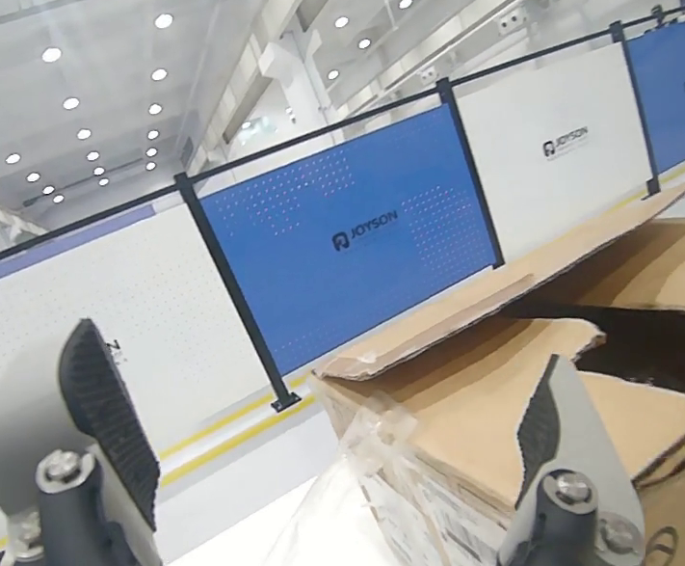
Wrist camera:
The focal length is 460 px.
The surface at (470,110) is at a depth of 103.6in.
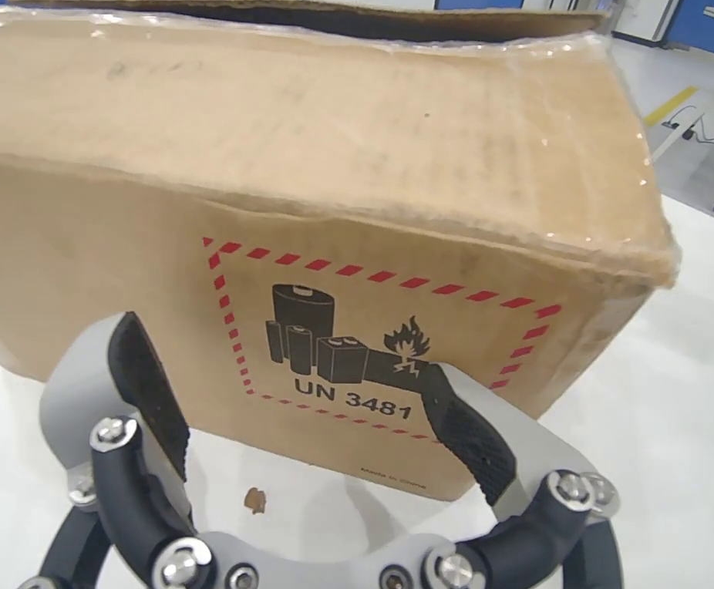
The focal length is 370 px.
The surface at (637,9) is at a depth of 165.2in.
